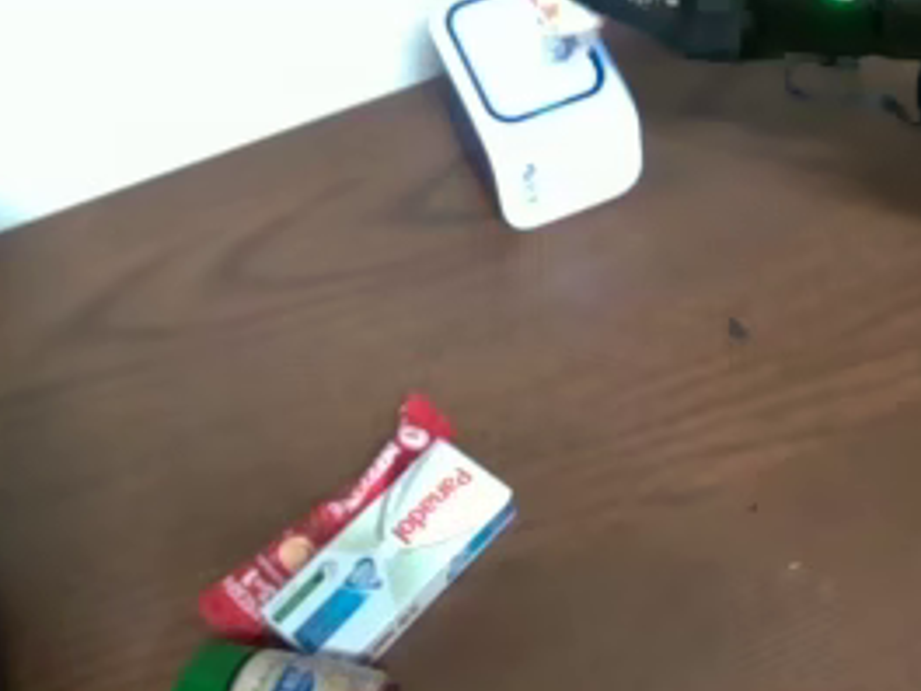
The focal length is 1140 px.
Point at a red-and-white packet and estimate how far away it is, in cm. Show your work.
Pixel: (231, 602)
Endpoints: (215, 631), (440, 417)
Size in the image = √((440 - 215)² + (631 - 417)²) = 311 px
True size ≈ 15.3 cm
Distance from the camera = focal length · true size / size in the image = 1140 · 15.3 / 311 = 56.1 cm
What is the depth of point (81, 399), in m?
0.629
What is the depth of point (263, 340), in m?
0.639
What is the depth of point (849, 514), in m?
0.551
